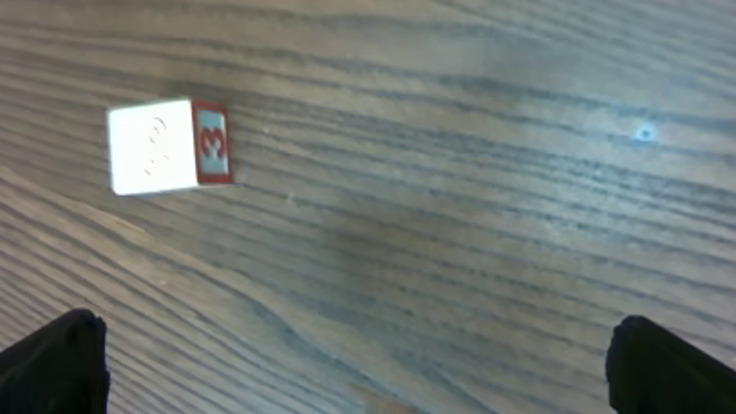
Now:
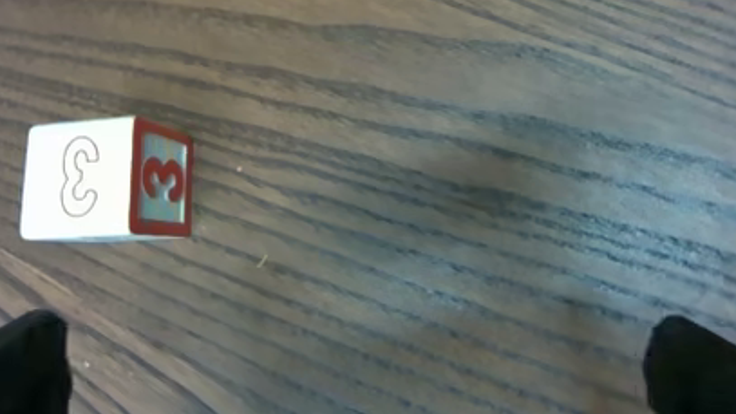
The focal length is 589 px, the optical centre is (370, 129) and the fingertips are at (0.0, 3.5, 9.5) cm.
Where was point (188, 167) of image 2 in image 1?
[226, 132]
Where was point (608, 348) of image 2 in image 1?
[542, 240]
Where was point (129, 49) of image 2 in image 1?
[166, 41]
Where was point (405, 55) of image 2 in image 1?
[387, 36]
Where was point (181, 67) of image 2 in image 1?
[212, 53]
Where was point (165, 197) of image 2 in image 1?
[215, 156]
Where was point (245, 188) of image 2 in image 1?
[272, 145]
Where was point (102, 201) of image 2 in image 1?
[173, 163]
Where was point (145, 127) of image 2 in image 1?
[198, 105]
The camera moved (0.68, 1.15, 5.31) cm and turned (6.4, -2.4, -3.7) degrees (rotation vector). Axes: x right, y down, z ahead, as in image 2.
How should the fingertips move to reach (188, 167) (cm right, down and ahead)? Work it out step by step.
Match in image 1: (226, 132)
Lens distortion: small
Corrected for the turn = (226, 132) rotated by (-6.4, 2.4, 3.7) degrees = (249, 189)
Parallax in x = 249 − 188 = 61 px
Pixels from centre = 249 − 370 = -121 px
Depth = (focal length × move right − pixels from centre × move ahead) / parallax = (589 × 0.68 − (-121) × 5.31) / 61 = (400.52 − (-642.51)) / 61 = 1043.03 / 61 = 17.1 cm
Right of the camera = (x − centre x) × depth / focal length = (188 − 370) × 17.1 / 589 = -5.3 cm
Down from the camera = (y − centre y) × depth / focal length = (167 − 129) × 17.1 / 589 = 1.1 cm
Offset = (right, down, depth) − fingertips = (-5.3, 1.1, 17.1) − (0.0, 3.5, 9.5) = (-5.3, -2.4, 7.6) cm
Would closing now pinch that exact spot? no
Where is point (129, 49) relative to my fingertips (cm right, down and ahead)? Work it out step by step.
Match in image 1: (166, 41)
Lens distortion: small
Corrected for the turn = (166, 41) rotated by (-6.4, 2.4, 3.7) degrees = (199, 96)
Parallax in x = 199 − 129 = 70 px
Pixels from centre = 199 − 370 = -171 px
Depth = (focal length × move right − pixels from centre × move ahead) / parallax = (589 × 0.68 − (-171) × 5.31) / 70 = (400.52 − (-908.01)) / 70 = 1308.53 / 70 = 18.7 cm
Right of the camera = (x − centre x) × depth / focal length = (129 − 370) × 18.7 / 589 = -7.7 cm
Down from the camera = (y − centre y) × depth / focal length = (49 − 129) × 18.7 / 589 = -2.5 cm
Offset = (right, down, depth) − fingertips = (-7.7, -2.5, 18.7) − (0.0, 3.5, 9.5) = (-7.7, -6.0, 9.2) cm
Would closing now pinch that exact spot? no
